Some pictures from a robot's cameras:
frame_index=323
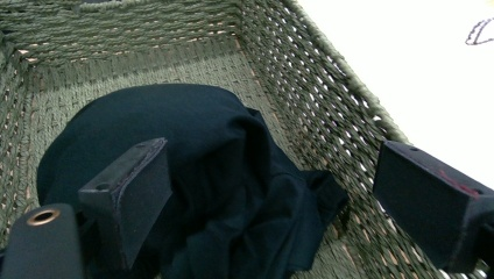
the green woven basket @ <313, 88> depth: 19.6 cm.
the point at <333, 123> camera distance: 18.4 cm.
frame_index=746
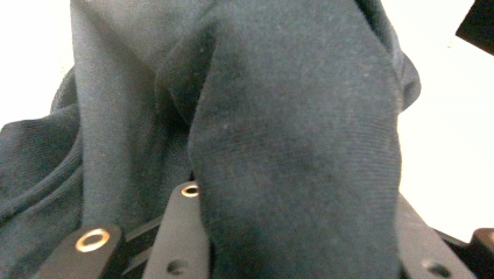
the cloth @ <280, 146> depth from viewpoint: 5.9 cm.
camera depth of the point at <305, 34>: 6.2 cm.
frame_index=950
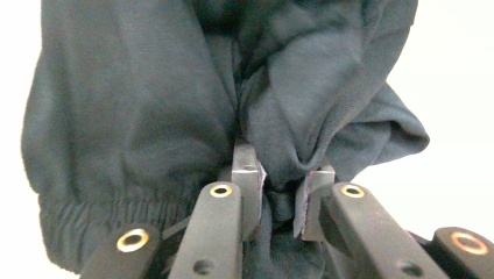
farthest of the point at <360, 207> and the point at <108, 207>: The point at <108, 207>.
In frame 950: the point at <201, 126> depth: 9.0 cm.
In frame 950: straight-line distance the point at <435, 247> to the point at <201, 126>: 7.3 cm.
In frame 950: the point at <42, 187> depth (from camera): 10.5 cm.
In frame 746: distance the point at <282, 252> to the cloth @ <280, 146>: 2.4 cm.
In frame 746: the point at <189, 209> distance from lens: 7.8 cm.
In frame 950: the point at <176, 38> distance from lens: 8.4 cm.
